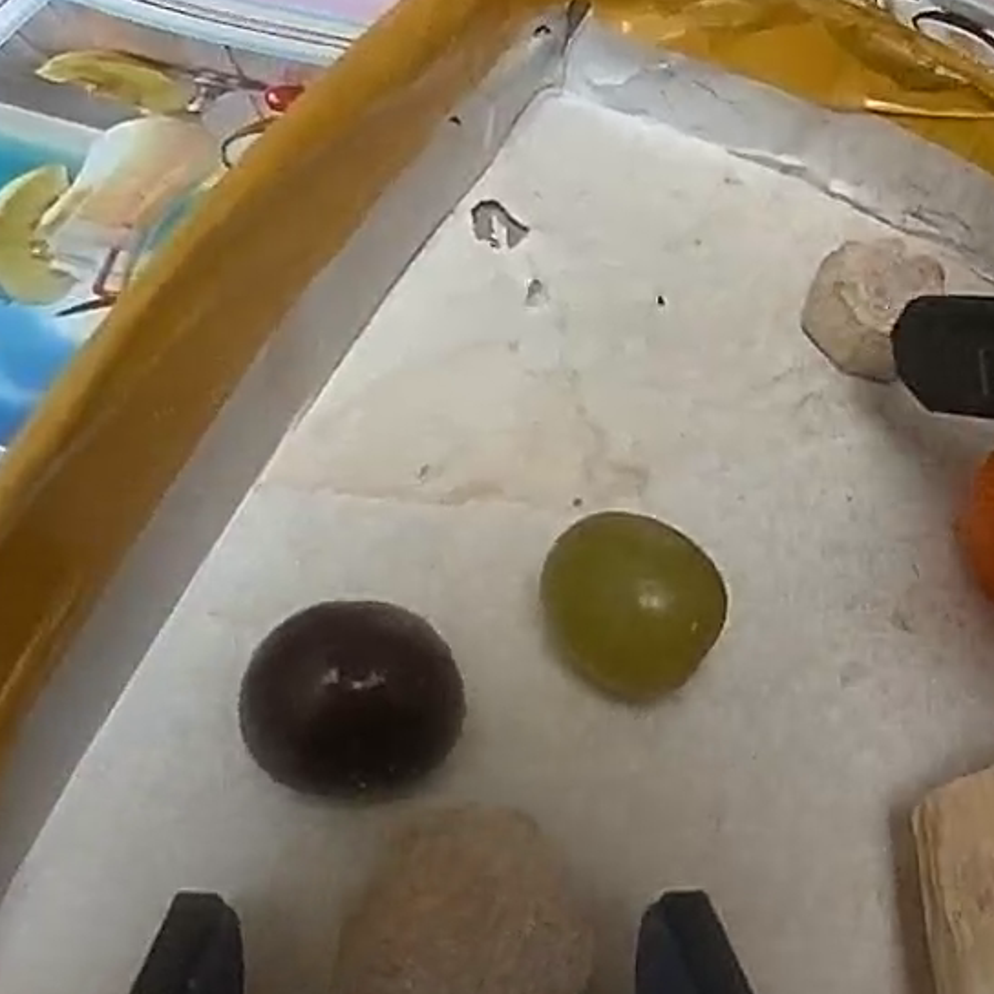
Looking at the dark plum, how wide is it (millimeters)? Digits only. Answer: 27
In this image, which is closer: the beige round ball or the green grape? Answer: beige round ball
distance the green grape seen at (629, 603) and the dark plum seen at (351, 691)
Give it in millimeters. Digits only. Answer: 39
